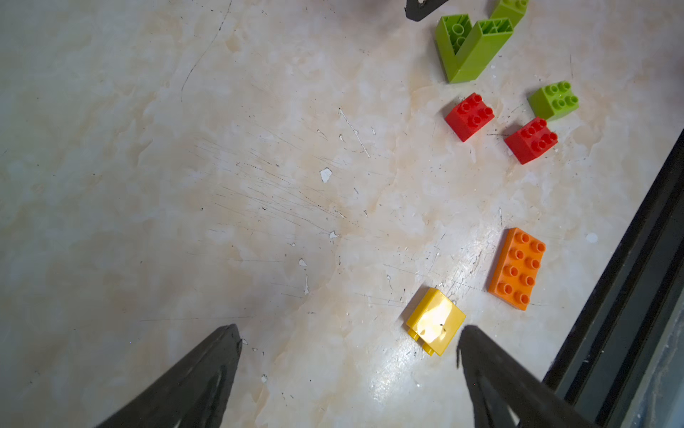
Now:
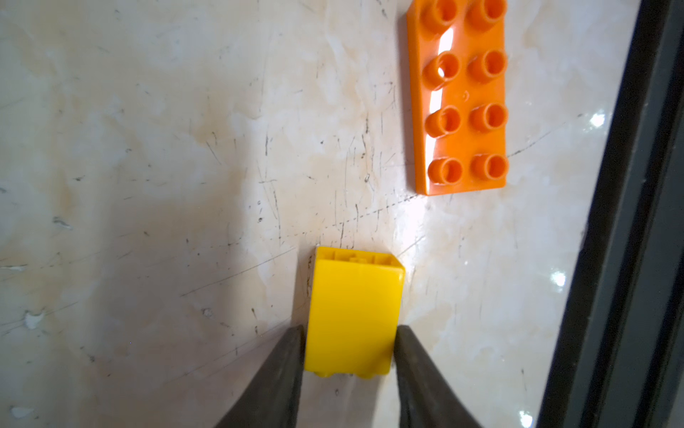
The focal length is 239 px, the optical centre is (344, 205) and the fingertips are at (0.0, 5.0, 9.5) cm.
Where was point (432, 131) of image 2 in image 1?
[505, 271]
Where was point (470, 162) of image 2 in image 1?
[514, 291]
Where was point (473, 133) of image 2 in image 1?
[520, 282]
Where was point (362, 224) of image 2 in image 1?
[461, 287]
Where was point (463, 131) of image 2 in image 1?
[516, 278]
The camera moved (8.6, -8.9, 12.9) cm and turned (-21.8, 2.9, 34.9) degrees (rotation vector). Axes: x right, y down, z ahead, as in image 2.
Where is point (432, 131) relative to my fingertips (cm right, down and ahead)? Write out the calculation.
Match in image 1: (505, 271)
Lens distortion: small, but non-square pixels can throw off triangulation
Estimated depth ≈ 8.3 cm
Right of the camera ≈ 3.1 cm
Down from the camera ≈ -2.4 cm
From the fingertips = (right, down, depth) - fingertips = (3.1, -2.4, 8.3) - (0.0, 5.0, 9.5) = (3.1, -7.4, -1.2) cm
Would the fingertips close on that exact spot? no
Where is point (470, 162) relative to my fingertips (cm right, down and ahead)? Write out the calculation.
Match in image 1: (514, 291)
Lens distortion: small, but non-square pixels can throw off triangulation
Estimated depth ≈ 8.6 cm
Right of the camera ≈ 4.5 cm
Down from the camera ≈ -1.4 cm
From the fingertips = (right, down, depth) - fingertips = (4.5, -1.4, 8.6) - (0.0, 5.0, 9.5) = (4.5, -6.4, -0.9) cm
Would the fingertips close on that exact spot? no
